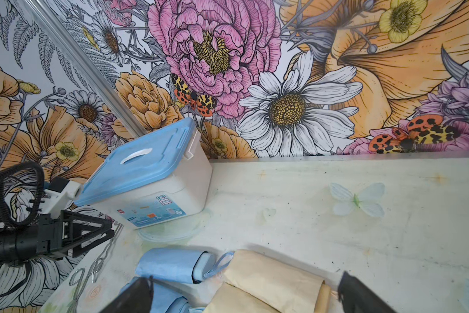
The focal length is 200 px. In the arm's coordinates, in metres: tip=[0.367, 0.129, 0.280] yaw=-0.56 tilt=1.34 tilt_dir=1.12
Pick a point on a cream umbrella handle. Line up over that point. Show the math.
Cream umbrella handle: pixel (323, 295)
Going straight down, the gripper lands: below the image
Error right in the image: about 0.020 m
Error up in the image: about 0.070 m
Image right, in the arm's axes = (cos(yaw), sin(yaw)) = (cos(-0.56), sin(-0.56)) = (0.847, -0.531)
Image up, in the arm's axes = (-sin(yaw), cos(yaw)) = (0.531, 0.847)
Move = error right * image right + error up * image up = 0.020 * (0.847, -0.531) + 0.070 * (0.531, 0.847) = (0.054, 0.049) m
Target = tip + move = (0.367, 0.129) + (0.054, 0.049) = (0.421, 0.178) m
Length of the move = sqrt(0.054^2 + 0.049^2) = 0.073 m
Lined up before the move (within 0.02 m)? 0.073 >= 0.02, so no
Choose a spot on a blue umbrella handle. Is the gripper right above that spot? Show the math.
Blue umbrella handle: pixel (207, 263)
Going straight down, the gripper lands: below the image
Error right in the image: about -0.200 m
Error up in the image: about 0.157 m
Image right, in the arm's axes = (cos(yaw), sin(yaw)) = (cos(-0.56), sin(-0.56)) = (0.847, -0.531)
Image up, in the arm's axes = (-sin(yaw), cos(yaw)) = (0.531, 0.847)
Move = error right * image right + error up * image up = -0.200 * (0.847, -0.531) + 0.157 * (0.531, 0.847) = (-0.086, 0.239) m
Target = tip + move = (0.367, 0.129) + (-0.086, 0.239) = (0.281, 0.368) m
Length of the move = sqrt((-0.086)^2 + 0.239^2) = 0.254 m
Lined up (within 0.02 m)? 0.254 >= 0.02, so no
